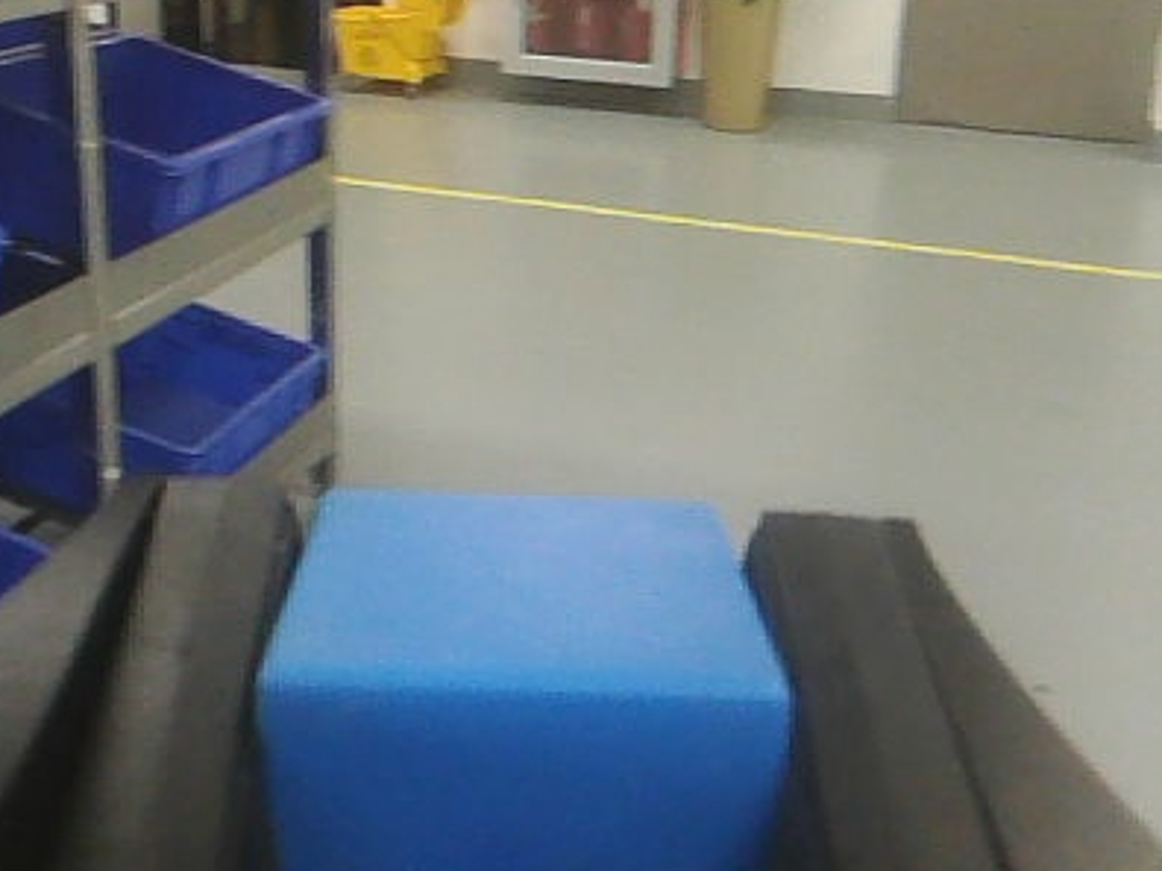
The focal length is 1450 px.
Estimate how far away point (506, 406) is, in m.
2.735
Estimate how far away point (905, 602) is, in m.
0.098
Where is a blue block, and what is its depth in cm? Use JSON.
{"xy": [523, 693], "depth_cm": 8.8}
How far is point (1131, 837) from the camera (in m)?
0.080
